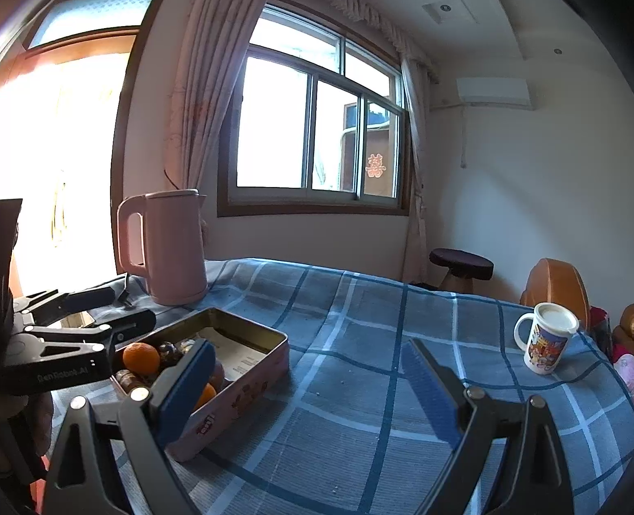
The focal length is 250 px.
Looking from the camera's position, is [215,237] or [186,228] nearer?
[186,228]

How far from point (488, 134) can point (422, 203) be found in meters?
1.066

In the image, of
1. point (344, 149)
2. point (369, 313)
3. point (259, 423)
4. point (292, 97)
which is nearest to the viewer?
point (259, 423)

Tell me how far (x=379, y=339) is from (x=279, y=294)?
0.214 m

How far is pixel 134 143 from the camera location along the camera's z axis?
817 mm

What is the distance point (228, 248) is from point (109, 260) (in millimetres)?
655

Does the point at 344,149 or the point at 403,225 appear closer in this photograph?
the point at 344,149

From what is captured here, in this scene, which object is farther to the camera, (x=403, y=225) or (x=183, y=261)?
(x=403, y=225)

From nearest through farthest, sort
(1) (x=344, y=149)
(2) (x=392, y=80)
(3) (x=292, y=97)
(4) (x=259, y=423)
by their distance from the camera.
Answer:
(4) (x=259, y=423)
(3) (x=292, y=97)
(1) (x=344, y=149)
(2) (x=392, y=80)

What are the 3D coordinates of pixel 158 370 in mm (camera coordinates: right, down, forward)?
(-186, 131, 227)

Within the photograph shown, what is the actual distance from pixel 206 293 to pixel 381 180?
209.2cm

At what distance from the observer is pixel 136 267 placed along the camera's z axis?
0.419 metres

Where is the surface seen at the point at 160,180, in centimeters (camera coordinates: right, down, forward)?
(-71.8, -36.9, 95.2)

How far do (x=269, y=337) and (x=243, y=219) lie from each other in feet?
3.531

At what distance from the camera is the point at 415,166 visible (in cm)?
221.1

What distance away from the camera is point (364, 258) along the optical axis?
2081mm

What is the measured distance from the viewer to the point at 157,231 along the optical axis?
408 millimetres

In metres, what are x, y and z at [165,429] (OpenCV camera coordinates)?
(-0.052, 0.059, 0.059)

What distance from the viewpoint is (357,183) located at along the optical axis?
194.1 centimetres

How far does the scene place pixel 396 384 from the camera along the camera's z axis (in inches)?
10.93

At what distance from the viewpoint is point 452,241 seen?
2.357 metres

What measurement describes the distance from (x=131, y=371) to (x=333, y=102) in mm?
1957

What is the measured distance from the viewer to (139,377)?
0.204 metres
